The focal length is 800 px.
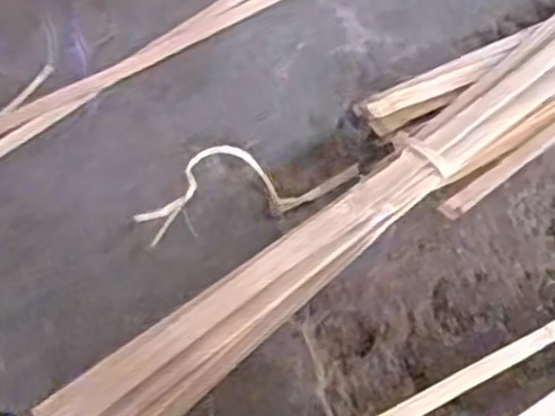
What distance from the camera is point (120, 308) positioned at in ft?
2.403

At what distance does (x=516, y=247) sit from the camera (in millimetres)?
734

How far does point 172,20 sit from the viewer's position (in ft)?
2.843

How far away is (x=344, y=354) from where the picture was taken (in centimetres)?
69.0

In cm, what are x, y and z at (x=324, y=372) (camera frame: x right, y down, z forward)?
(4.1, 13.6, 68.1)

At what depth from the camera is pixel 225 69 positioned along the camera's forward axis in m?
0.838

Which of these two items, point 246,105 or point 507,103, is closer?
point 507,103

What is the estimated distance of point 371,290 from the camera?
0.718m

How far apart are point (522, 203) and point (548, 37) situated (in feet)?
0.575

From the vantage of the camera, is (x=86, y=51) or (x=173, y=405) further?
(x=86, y=51)

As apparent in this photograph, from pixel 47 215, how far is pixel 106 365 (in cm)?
19.6

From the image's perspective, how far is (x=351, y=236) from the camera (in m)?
0.665

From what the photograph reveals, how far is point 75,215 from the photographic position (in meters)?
0.754

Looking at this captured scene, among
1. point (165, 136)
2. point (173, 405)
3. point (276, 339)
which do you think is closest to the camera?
point (173, 405)

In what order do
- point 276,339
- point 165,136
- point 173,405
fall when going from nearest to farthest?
point 173,405 → point 276,339 → point 165,136

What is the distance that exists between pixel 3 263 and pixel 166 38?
0.278 meters

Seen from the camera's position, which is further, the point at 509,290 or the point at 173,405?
the point at 509,290

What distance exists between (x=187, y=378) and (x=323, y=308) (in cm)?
14.0

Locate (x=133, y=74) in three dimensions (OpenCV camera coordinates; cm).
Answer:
(-14.5, -13.8, 83.6)

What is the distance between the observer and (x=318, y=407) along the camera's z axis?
0.664 m

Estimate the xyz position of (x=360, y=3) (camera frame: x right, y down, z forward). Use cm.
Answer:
(9.4, -23.3, 88.5)

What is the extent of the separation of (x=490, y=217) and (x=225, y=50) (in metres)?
0.330

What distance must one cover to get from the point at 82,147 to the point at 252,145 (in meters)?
0.159
